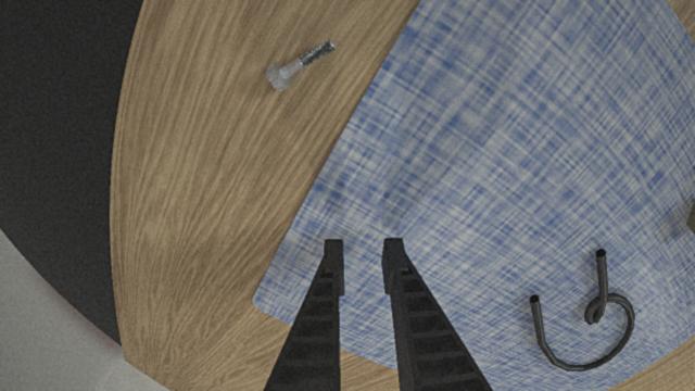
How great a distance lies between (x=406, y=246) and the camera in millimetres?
164

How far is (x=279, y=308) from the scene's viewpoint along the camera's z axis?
0.741ft

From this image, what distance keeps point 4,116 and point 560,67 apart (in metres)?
2.696

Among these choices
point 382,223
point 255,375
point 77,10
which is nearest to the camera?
point 382,223

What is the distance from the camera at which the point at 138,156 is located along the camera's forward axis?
0.568 feet

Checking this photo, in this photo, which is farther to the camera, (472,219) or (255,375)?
(255,375)

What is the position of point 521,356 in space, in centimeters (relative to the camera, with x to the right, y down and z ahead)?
(14.1, 13.0, 20.7)

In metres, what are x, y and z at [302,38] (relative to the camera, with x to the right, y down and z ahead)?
(-0.018, -0.063, 0.117)

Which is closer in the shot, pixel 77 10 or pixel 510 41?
pixel 510 41

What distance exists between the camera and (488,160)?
12.8 centimetres

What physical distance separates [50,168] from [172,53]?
2.077 m

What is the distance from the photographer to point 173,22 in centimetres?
12.0

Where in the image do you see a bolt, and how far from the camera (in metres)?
[283, 73], 0.118 metres

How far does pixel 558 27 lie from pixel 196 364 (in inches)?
20.53

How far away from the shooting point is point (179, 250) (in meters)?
0.217

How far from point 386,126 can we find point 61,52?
1.547 m

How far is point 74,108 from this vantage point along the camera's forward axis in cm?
101.1

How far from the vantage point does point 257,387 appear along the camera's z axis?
1.202 ft
